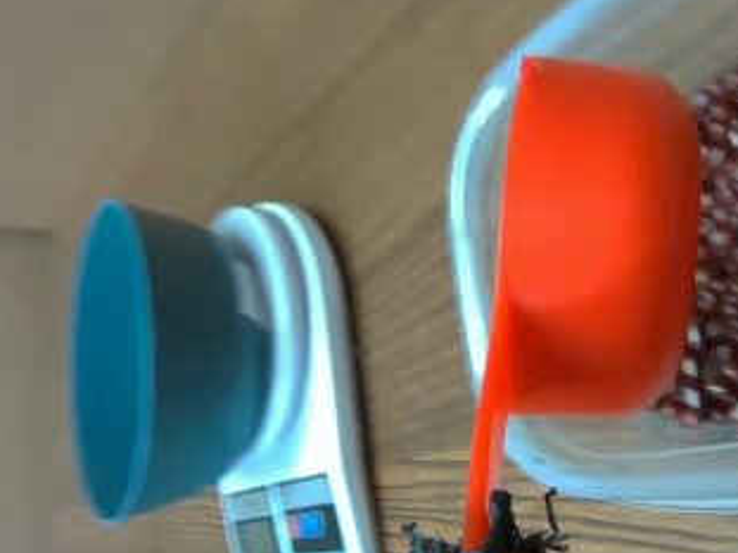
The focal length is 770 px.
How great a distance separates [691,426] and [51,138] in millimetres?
825

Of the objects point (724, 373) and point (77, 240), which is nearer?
point (724, 373)

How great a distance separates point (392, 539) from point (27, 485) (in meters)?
0.90

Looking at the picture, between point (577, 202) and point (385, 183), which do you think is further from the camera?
point (385, 183)

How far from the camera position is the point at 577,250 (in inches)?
4.33

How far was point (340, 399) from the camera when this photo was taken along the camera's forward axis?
38.8 centimetres

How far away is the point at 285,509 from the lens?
42.6 centimetres

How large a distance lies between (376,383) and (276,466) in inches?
3.25

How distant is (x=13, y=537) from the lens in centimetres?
110.0

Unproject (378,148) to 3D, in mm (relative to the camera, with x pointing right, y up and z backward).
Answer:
(6, 65, -401)

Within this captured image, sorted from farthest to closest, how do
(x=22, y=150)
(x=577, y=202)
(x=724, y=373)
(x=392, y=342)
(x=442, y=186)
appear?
(x=22, y=150)
(x=392, y=342)
(x=442, y=186)
(x=724, y=373)
(x=577, y=202)

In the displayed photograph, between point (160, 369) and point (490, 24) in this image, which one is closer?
point (490, 24)

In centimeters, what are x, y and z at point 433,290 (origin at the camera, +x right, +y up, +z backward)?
(3.0, -0.7, -35.2)

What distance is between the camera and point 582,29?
17.9 centimetres

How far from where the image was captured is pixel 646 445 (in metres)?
0.18

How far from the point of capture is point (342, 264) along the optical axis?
1.400 ft

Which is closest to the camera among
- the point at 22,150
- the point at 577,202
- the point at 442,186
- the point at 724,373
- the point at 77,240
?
the point at 577,202

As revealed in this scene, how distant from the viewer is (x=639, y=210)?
10.9cm

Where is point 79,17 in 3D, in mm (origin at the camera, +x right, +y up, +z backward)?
(-227, 207, -671)

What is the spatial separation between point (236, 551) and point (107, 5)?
43.6cm

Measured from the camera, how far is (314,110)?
468 millimetres

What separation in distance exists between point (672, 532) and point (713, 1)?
159 mm

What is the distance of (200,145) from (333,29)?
21.9 centimetres
